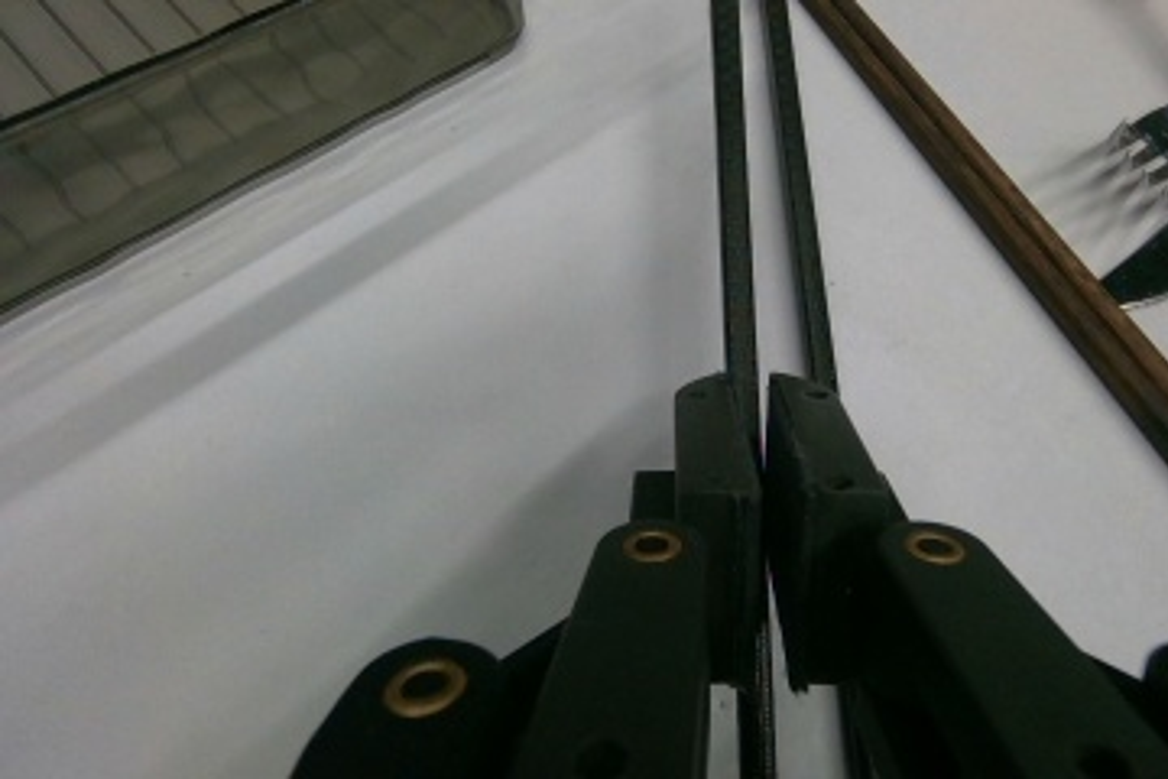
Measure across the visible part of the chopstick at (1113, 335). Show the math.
Actual span ≈ 1.3 cm
Edge pixels: (1085, 359), (1130, 322)
Span in pixels = √((1130 − 1085)² + (359 − 322)²) = 58 px
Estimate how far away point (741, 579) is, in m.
0.080
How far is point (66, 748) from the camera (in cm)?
10.2
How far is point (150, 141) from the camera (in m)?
0.121
